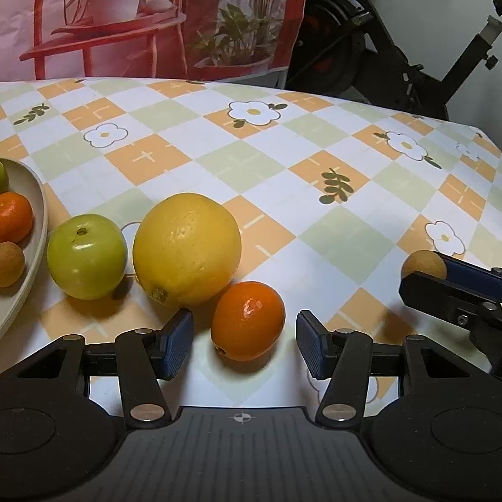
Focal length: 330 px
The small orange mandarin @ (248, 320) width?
3.3 cm
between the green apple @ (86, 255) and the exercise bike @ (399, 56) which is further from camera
the exercise bike
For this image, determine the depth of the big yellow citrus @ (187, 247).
15.0 cm
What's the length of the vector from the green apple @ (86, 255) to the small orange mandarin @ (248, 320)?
8.7 cm
